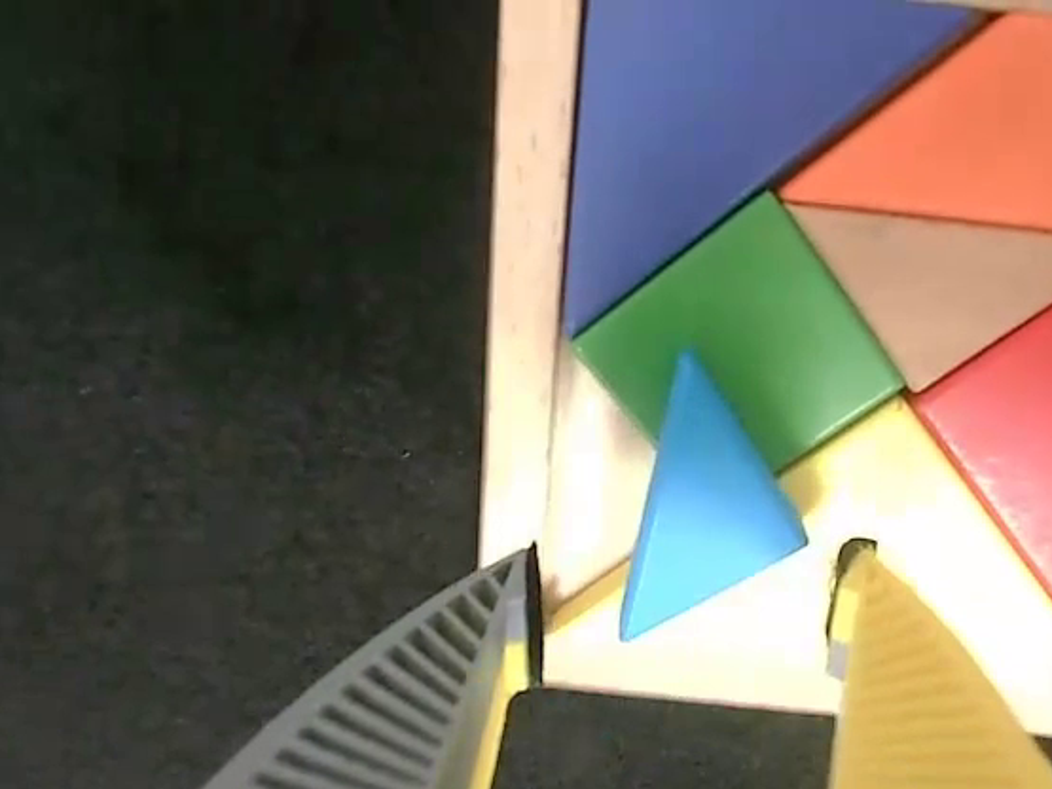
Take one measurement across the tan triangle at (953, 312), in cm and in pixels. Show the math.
Actual size ≈ 2.2 cm
Endpoints: (947, 372), (963, 223)
Apparent size = √((963 - 947)² + (372 - 223)²) = 150 px
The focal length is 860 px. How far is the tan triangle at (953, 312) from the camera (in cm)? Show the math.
Depth = focal length × actual size / apparent size = 860 × 2.2 / 150 = 12.6 cm
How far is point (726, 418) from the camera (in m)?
0.120
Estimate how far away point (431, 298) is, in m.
0.134
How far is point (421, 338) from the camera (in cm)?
13.7
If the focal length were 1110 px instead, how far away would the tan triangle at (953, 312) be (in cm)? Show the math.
Depth = focal length × actual size / apparent size = 1110 × 2.2 / 150 = 16.3 cm
